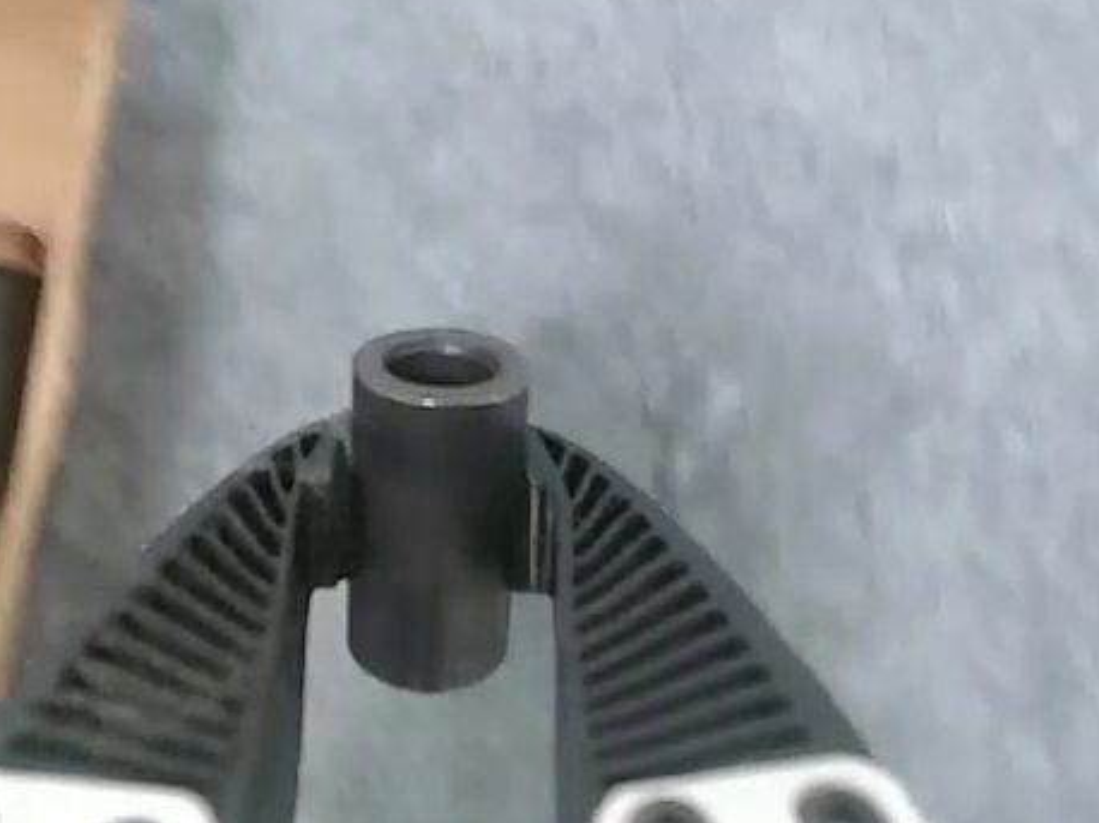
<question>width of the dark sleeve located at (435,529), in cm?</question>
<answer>1.8 centimetres</answer>
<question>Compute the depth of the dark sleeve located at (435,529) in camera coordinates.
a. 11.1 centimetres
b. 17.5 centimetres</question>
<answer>a. 11.1 centimetres</answer>
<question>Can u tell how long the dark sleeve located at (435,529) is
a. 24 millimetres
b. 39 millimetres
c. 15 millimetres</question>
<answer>b. 39 millimetres</answer>
